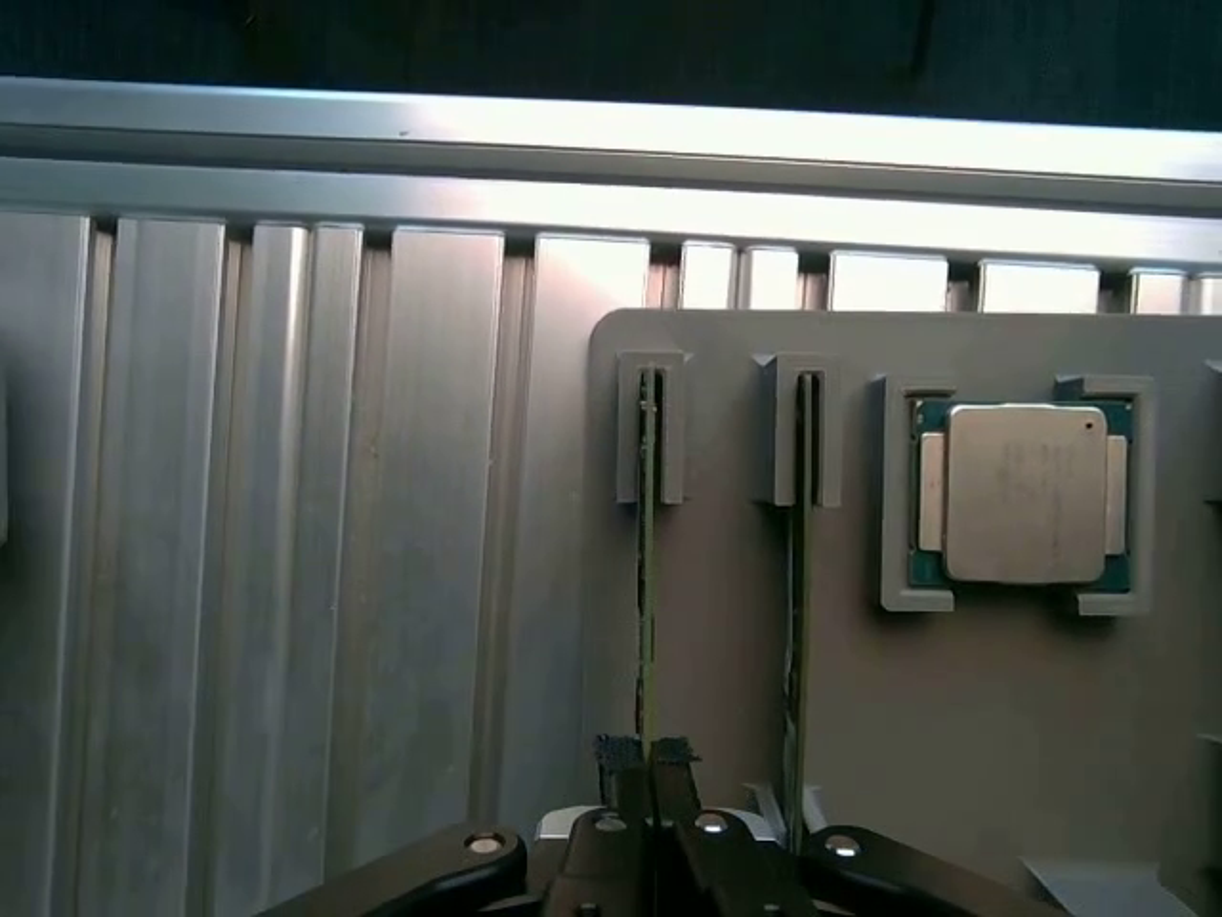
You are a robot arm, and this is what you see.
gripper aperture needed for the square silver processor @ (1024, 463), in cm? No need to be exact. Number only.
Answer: 4
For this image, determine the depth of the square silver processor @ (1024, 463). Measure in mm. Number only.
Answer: 179
